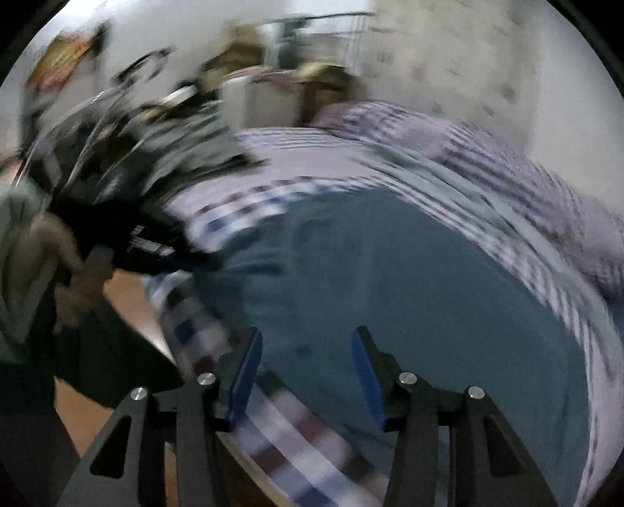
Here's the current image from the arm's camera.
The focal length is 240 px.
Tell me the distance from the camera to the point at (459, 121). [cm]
about 75.2 cm
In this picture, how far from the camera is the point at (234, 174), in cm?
about 39.0 cm
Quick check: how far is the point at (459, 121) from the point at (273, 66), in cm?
about 114.9 cm
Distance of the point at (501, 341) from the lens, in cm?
about 17.1 cm
